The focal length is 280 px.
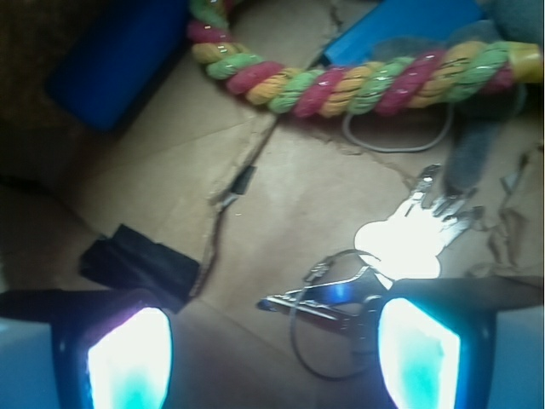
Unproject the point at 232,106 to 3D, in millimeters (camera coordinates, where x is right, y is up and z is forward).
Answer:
(-12, 46, 128)

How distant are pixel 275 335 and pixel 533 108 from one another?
14.6cm

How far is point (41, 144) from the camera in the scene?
12.9 cm

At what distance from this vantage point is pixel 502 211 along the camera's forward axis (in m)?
0.10

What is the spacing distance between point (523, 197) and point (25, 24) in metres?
0.22

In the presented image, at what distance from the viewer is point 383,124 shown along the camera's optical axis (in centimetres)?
11.8

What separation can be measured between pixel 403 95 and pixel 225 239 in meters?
0.09

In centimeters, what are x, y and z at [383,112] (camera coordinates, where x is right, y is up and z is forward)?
(4.3, 3.3, 9.6)

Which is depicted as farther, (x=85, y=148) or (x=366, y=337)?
(x=85, y=148)

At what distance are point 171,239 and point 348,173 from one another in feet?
0.27

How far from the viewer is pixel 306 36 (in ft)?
0.41

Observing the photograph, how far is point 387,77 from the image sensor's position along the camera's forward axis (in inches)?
3.45

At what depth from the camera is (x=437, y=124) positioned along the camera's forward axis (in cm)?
11.4

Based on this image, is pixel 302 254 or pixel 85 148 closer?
pixel 302 254

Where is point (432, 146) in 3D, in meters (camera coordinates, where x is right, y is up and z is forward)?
(0.072, 0.025, 0.113)

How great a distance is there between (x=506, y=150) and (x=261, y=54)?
0.11 meters

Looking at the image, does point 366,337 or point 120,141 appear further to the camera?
point 120,141

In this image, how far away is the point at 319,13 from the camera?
12.3cm

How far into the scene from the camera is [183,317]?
12.2 centimetres

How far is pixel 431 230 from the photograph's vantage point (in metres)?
0.11

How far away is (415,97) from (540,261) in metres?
0.08
